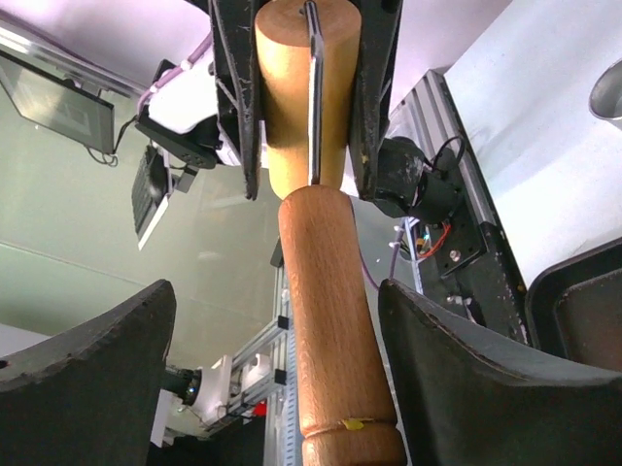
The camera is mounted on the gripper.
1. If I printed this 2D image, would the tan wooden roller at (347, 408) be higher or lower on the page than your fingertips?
In the 2D image, the tan wooden roller at (347, 408) appears lower than the fingertips.
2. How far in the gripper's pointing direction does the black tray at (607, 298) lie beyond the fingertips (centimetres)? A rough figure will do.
Close to 11 centimetres.
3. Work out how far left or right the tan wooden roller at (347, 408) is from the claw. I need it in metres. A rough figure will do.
Around 0.02 metres to the right.
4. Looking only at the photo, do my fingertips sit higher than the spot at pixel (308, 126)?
No.
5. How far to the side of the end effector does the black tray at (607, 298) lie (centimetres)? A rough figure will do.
29 centimetres to the right, approximately.
